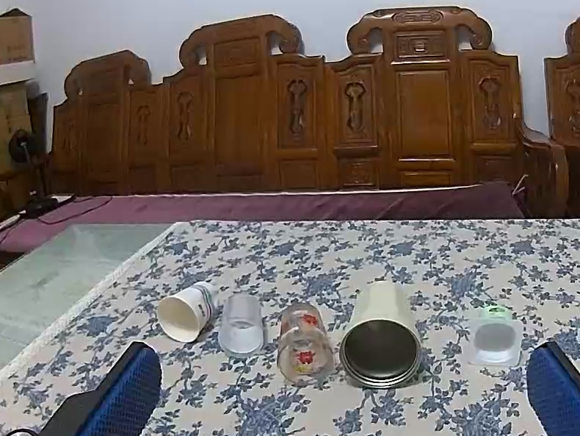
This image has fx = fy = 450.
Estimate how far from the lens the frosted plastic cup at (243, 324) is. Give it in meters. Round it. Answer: Somewhere near 0.58m.
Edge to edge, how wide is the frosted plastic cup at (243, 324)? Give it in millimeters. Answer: Looks like 62mm.
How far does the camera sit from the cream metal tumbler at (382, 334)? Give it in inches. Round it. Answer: The depth is 20in.
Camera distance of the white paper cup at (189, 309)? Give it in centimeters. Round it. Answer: Around 59cm.
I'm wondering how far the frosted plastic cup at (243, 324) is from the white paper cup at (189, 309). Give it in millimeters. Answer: Roughly 78mm.
